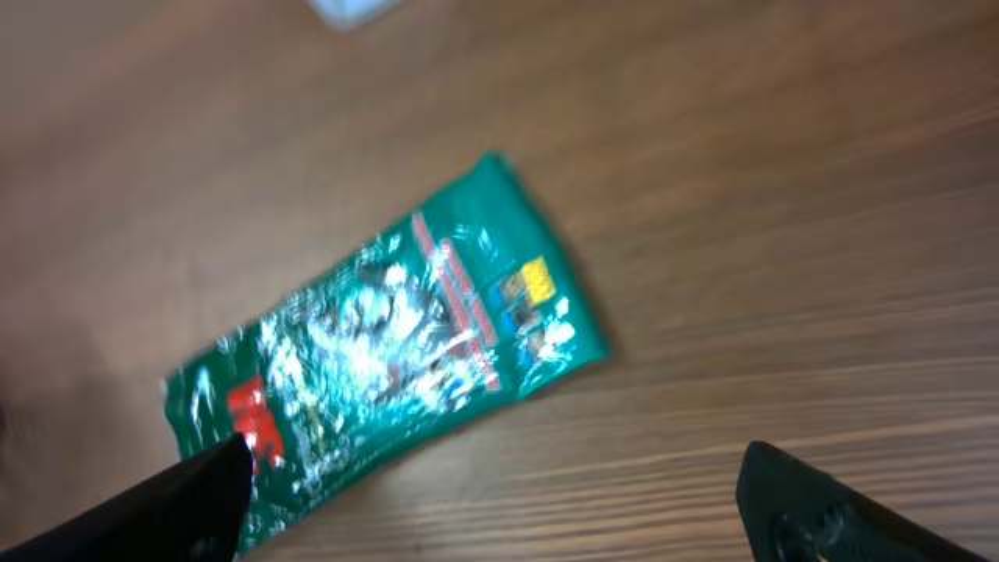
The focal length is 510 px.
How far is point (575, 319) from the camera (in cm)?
25.1
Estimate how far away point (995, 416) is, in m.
0.195
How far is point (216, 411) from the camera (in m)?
0.333
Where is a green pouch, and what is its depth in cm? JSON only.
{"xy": [442, 325], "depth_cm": 28.1}
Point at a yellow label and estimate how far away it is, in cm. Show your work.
Position in the image: (536, 275)
Opposite edges: (529, 262), (544, 300)
Size in pixels = sqrt((544 - 529)**2 + (300 - 262)**2) = 41 px
True size ~ 2.2 cm
Depth = focal length * true size / size in pixels = 510 * 2.2 / 41 = 27.4 cm
